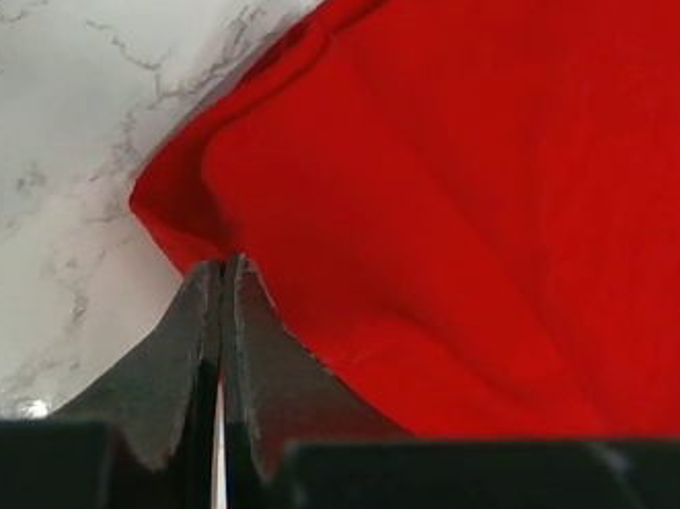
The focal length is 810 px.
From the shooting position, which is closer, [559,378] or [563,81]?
[563,81]

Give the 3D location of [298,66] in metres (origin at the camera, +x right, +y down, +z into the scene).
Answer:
(-0.011, -0.048, 0.203)

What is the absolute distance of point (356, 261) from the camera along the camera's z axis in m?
0.24

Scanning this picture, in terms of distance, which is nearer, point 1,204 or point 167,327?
point 167,327

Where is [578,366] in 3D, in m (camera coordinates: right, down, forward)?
(0.101, 0.047, 0.367)

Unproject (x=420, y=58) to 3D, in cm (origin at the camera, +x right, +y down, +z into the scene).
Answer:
(2.3, -5.7, 23.6)

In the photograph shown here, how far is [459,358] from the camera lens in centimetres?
28.9

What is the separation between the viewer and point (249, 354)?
0.10 metres

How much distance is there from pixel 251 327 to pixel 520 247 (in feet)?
0.69

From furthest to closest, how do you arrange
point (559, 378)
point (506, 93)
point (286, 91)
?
point (559, 378), point (506, 93), point (286, 91)

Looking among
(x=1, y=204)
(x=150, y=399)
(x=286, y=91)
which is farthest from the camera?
(x=286, y=91)

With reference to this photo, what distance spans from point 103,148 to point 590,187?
217 mm

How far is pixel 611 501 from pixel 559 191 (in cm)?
29.1

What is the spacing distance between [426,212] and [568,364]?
0.13 meters

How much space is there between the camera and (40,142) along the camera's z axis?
16.2 centimetres

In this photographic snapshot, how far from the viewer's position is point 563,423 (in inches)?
14.07

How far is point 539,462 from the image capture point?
0.115 ft

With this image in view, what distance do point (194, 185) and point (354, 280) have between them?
0.07 m

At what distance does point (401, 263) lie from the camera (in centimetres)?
25.2

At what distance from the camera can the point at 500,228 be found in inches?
11.50

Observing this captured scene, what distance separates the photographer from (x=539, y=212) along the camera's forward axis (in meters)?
0.31

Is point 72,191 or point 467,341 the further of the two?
point 467,341

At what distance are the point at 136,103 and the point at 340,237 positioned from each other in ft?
0.25
